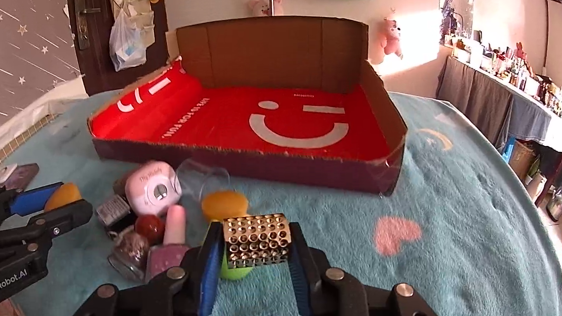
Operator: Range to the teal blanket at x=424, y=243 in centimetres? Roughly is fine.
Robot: 15 centimeters.
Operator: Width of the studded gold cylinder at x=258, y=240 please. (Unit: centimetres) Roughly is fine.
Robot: Roughly 3 centimeters.
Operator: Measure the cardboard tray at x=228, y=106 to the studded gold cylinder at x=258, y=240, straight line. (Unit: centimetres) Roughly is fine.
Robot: Approximately 30 centimeters.
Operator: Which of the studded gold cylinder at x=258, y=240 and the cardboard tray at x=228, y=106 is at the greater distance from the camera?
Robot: I think the cardboard tray.
